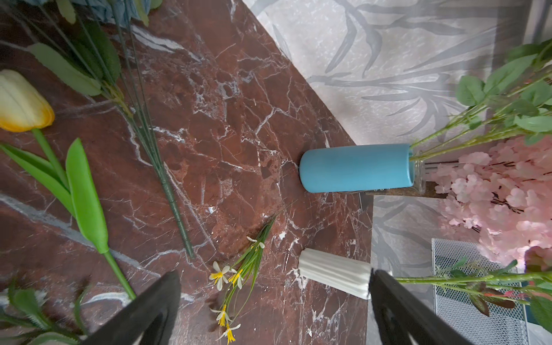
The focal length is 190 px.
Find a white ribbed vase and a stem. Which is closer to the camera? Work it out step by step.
White ribbed vase: at (340, 272), depth ≈ 36.0 cm
Stem: at (108, 255), depth ≈ 20.1 cm
Comparison: 20.1 < 36.0
Closer to the camera: stem
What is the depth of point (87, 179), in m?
0.167
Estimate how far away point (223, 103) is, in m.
0.322
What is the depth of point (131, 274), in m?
0.219
